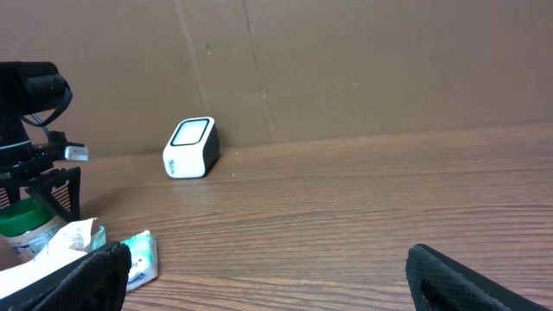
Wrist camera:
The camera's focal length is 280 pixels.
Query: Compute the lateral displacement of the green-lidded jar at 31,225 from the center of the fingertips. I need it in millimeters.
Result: left by 327
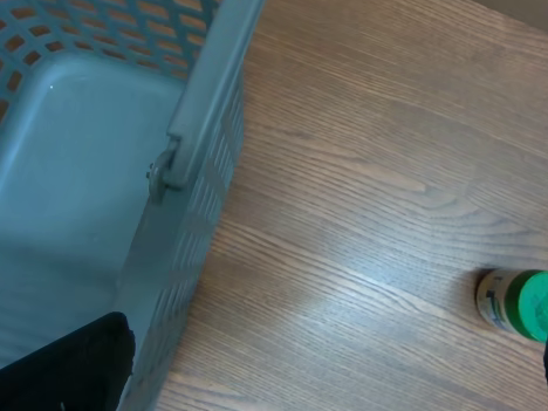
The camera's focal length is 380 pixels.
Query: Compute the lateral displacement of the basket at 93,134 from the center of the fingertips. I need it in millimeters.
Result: left by 248
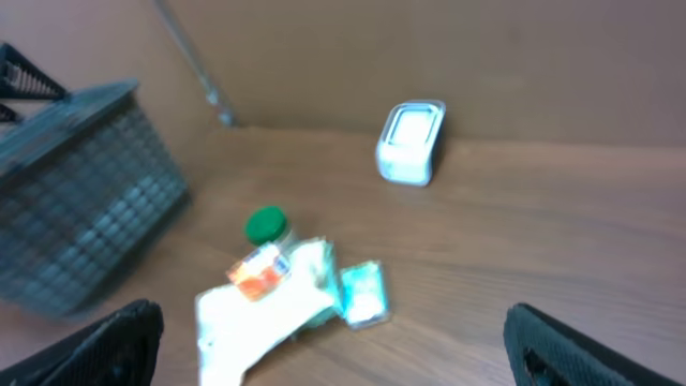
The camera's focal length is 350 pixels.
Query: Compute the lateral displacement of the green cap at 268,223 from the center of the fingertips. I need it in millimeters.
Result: left by 109
